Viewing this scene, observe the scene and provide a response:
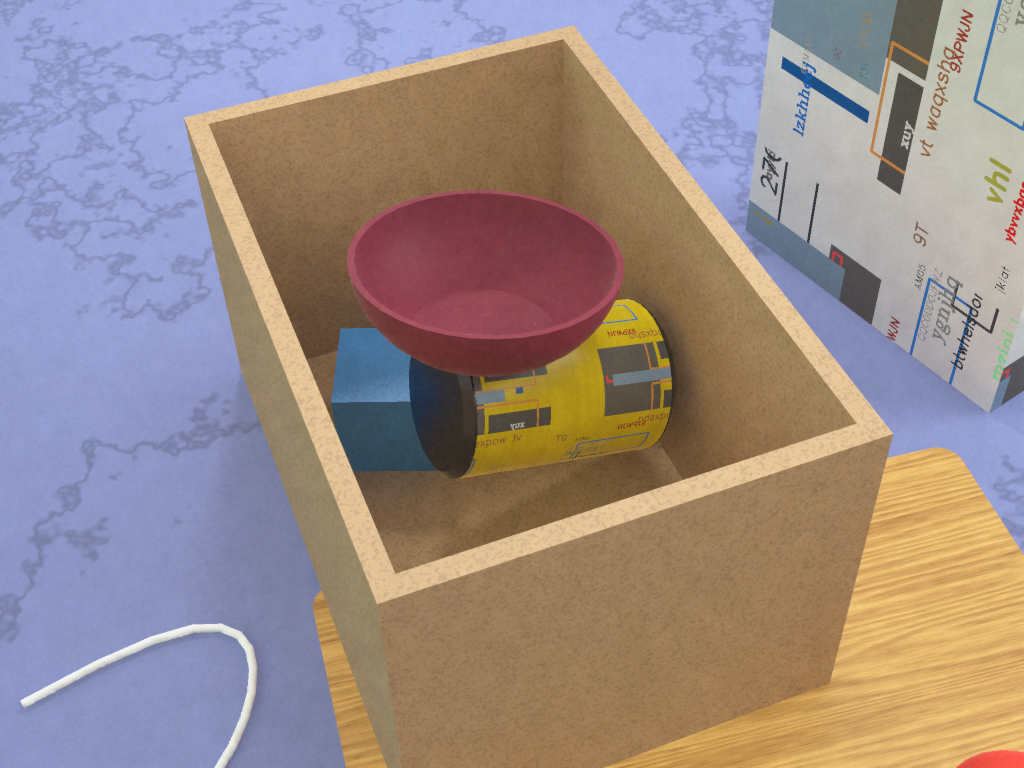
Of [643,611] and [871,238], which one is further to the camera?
[871,238]

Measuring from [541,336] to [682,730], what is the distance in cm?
19.0

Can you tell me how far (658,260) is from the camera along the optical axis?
26.69 inches

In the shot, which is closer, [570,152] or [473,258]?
[473,258]

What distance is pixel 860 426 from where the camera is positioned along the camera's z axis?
53.2 cm

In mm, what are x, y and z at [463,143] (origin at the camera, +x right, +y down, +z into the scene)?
(-25, -124, 737)

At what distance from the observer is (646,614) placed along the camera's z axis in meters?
0.551

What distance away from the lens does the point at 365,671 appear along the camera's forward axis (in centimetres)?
59.4

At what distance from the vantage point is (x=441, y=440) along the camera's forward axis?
26.04 inches

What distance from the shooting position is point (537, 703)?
1.856 feet

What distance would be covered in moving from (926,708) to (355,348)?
12.75 inches

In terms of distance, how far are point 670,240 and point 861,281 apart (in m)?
0.191

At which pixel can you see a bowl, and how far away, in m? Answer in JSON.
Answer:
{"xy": [484, 280], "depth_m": 0.666}

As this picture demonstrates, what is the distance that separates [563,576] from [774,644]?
139mm

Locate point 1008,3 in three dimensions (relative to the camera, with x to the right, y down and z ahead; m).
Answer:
(0.219, -0.168, 0.632)

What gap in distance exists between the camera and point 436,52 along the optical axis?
1015mm

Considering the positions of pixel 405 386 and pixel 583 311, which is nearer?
pixel 583 311

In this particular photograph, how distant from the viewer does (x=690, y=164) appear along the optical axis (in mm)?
919
